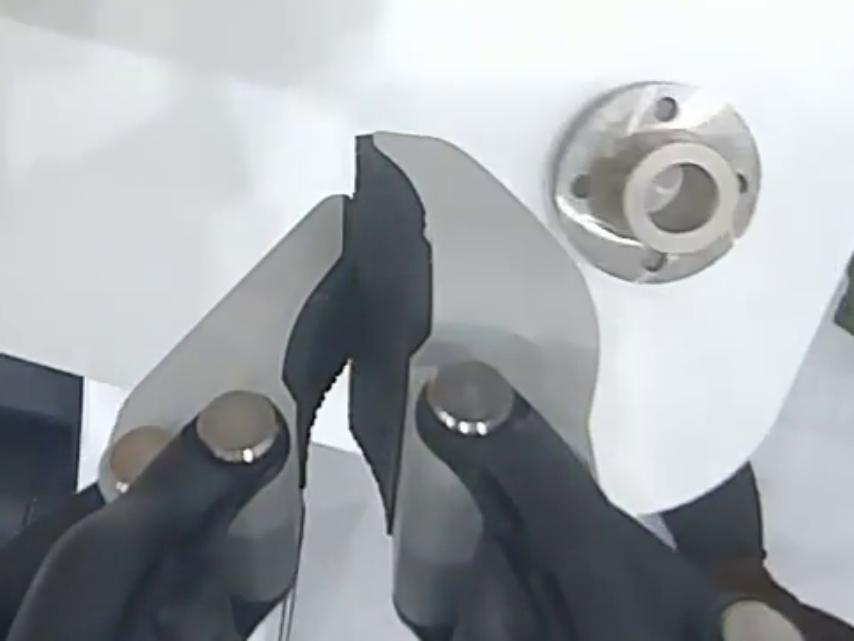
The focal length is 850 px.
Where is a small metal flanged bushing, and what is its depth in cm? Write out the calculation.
Position in the image: (659, 166)
Edges: (551, 181), (759, 181)
Size in pixels = 759 − 551 = 208 px
Physical size ≈ 6.0 cm
Distance = focal length × physical size ÷ size in pixels = 850 × 6.0 ÷ 208 = 24.5 cm
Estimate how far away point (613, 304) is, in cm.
24.9
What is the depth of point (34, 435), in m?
0.664
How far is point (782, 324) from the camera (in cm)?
24.9
